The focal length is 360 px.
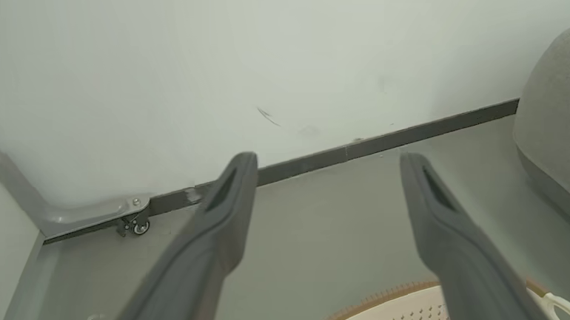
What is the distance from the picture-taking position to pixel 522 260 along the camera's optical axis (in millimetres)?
599

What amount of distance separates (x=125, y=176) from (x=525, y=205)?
860 mm

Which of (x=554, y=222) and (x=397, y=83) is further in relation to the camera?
(x=397, y=83)

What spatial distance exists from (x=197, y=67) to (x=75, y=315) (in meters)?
0.51

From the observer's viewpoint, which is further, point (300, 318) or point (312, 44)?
point (312, 44)

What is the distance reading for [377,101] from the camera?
0.83m

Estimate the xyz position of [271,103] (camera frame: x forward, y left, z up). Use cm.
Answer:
(79.1, 2.8, 12.4)

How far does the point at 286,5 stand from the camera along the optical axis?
26.57 inches

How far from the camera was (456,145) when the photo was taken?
0.86m

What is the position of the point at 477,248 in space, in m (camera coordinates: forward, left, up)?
(0.066, -0.037, -0.017)

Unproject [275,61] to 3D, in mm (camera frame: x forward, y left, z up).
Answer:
(736, 18, 203)

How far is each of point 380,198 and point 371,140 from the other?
16.8cm

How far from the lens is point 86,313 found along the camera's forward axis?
0.72 m

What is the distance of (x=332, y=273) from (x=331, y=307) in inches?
2.57

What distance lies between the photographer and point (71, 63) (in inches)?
27.08

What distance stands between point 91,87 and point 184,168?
0.815 ft

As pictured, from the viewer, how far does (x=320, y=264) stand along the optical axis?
690mm

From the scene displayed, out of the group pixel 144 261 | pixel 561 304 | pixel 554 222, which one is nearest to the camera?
pixel 561 304

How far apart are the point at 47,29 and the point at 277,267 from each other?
58.6 centimetres

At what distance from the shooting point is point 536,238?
0.63m

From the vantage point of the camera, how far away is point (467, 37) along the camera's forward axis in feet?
2.49

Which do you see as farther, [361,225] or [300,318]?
[361,225]

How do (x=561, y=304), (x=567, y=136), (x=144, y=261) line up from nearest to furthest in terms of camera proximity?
(x=561, y=304) < (x=567, y=136) < (x=144, y=261)
